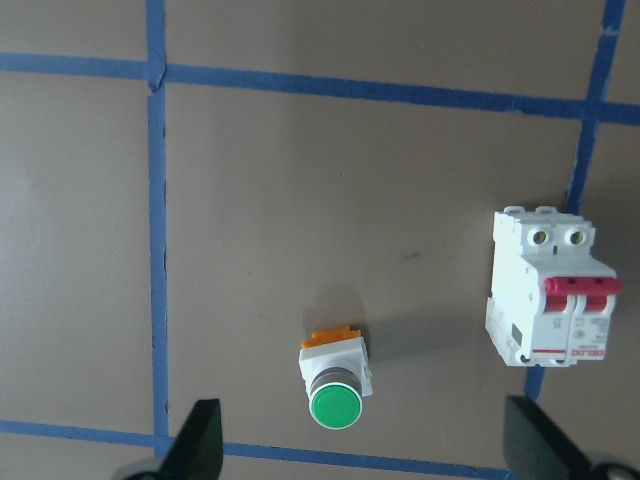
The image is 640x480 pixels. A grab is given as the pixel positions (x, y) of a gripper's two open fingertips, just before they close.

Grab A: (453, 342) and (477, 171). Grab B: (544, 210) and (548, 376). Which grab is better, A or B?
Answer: B

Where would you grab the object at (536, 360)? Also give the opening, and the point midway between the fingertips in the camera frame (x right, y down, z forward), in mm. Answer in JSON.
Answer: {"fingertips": [[466, 312], [634, 274]], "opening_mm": 83, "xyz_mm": [112, 28, 231]}

